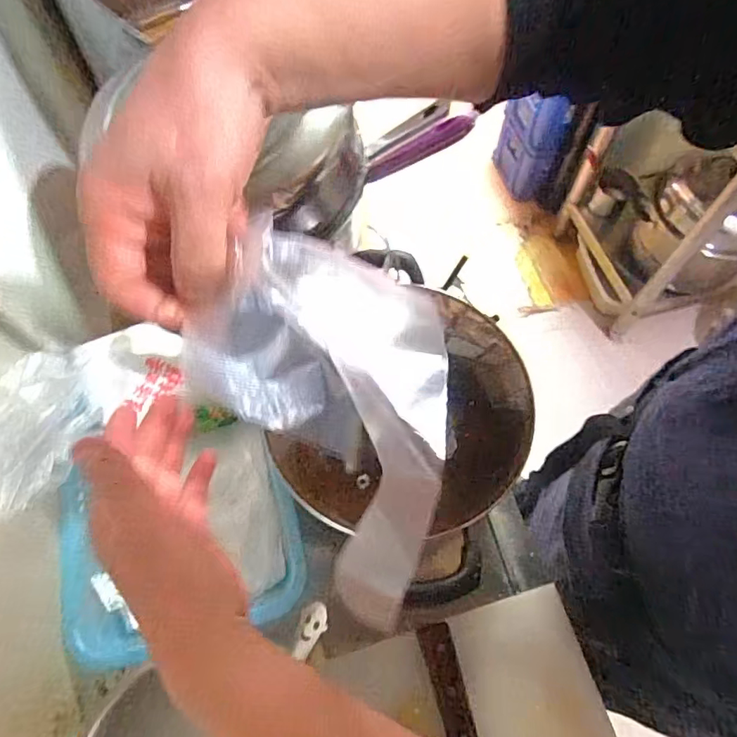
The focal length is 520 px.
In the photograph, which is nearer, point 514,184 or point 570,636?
point 570,636

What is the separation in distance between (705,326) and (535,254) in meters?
0.59

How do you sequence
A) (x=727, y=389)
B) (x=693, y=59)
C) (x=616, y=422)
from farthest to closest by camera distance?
(x=616, y=422), (x=693, y=59), (x=727, y=389)

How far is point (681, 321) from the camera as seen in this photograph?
5.423 feet

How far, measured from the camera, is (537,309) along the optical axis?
5.765 ft

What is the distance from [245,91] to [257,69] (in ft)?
0.04

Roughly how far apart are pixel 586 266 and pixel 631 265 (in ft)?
0.71

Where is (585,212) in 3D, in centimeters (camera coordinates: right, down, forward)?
(72.0, -51.9, 171.6)

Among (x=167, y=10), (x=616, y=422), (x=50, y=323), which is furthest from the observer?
(x=167, y=10)

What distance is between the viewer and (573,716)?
1.580 ft

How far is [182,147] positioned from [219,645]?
241mm

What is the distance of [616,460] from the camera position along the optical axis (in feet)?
1.45

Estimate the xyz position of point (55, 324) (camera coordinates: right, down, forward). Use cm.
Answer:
(-35.8, -5.0, 59.2)

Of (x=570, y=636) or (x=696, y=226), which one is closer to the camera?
(x=570, y=636)

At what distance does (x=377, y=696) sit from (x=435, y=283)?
1590 mm

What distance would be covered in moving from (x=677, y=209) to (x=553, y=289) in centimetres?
47.1

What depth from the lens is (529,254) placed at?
183.6cm

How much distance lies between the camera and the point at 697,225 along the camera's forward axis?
4.309 ft

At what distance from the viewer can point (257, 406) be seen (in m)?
0.29

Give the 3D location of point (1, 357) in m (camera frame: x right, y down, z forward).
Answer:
(-0.350, -0.010, 0.492)

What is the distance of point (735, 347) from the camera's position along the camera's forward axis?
325 mm

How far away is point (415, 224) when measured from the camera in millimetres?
1907

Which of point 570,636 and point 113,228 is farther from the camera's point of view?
point 570,636
